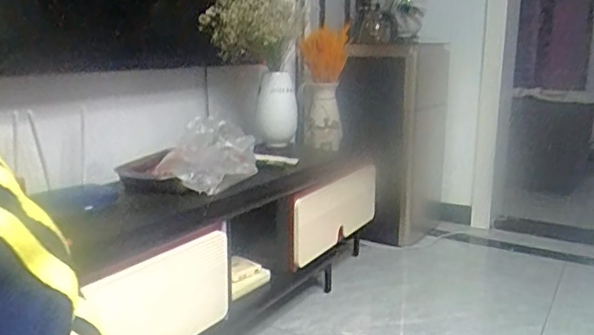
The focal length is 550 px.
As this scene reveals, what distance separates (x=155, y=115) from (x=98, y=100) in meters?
0.17

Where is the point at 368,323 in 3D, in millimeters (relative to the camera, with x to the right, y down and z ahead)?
(209, 454, 1593)

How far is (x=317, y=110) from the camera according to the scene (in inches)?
73.53

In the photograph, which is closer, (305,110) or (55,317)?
(55,317)

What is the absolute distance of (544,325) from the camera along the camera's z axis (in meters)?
1.58

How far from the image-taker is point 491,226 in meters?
2.57

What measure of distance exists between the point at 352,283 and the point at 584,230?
4.106 feet

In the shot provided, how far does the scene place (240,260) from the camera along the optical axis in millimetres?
1496

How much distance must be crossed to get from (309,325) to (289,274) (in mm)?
218

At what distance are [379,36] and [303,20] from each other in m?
0.29

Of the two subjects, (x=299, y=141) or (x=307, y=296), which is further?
(x=299, y=141)

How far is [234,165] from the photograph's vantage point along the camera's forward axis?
131.0cm

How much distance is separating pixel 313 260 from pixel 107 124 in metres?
0.77

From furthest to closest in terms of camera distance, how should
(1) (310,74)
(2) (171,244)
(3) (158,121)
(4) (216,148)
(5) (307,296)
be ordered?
(1) (310,74)
(5) (307,296)
(3) (158,121)
(4) (216,148)
(2) (171,244)

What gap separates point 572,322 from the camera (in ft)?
5.33

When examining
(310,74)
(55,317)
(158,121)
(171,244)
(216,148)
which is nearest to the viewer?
(55,317)

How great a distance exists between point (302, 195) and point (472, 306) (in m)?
0.70

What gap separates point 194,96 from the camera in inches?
58.74

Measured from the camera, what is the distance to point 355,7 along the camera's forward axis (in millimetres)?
2087

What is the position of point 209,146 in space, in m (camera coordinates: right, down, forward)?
(-0.212, -0.050, 1.329)

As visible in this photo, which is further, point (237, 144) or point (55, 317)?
point (237, 144)

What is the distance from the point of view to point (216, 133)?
4.659 ft

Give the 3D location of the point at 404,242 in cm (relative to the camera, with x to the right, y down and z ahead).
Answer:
(44.2, 30.8, 225.5)
